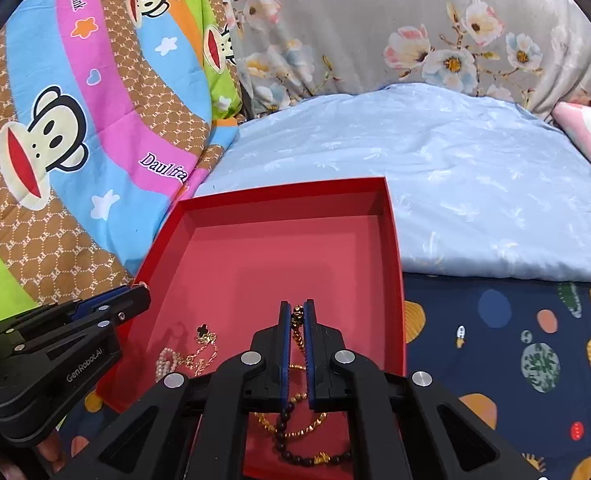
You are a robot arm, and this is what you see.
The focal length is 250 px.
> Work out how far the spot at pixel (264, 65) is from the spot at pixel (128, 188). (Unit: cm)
About 76.7 cm.
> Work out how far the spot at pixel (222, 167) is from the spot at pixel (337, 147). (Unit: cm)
About 23.2 cm.
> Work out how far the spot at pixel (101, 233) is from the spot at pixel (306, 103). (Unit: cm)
About 75.3 cm.
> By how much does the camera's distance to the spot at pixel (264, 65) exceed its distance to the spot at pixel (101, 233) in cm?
About 49.6 cm.
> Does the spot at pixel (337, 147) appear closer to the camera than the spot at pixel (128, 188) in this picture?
No.
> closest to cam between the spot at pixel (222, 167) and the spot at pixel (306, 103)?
The spot at pixel (222, 167).
